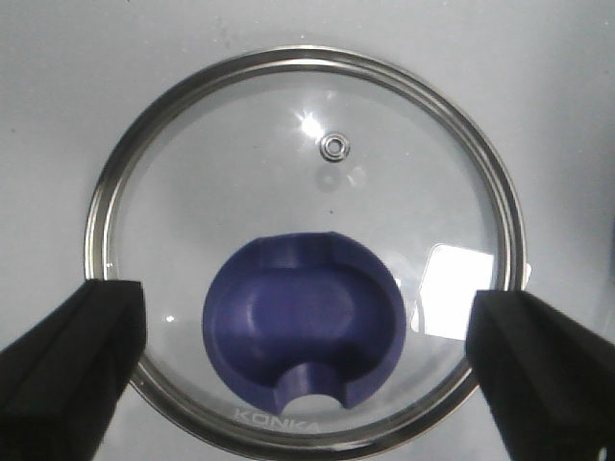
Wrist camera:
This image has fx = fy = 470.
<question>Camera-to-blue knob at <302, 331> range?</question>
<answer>Approximately 15.0 centimetres.</answer>
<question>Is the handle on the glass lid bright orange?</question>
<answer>No, it's dark blue.</answer>
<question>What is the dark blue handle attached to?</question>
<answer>A round glass lid.</answer>
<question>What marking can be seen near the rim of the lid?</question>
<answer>The word KONKA is printed near the rim in pale capital letters.</answer>
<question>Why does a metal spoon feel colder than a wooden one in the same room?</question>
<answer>Metal conducts heat away from your hand faster than wood does.</answer>
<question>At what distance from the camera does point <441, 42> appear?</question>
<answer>Approximately 18.0 centimetres.</answer>
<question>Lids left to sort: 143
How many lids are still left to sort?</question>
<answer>There are 143 lids left to sort.</answer>
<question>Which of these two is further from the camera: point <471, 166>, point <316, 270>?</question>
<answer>Point <471, 166>.</answer>
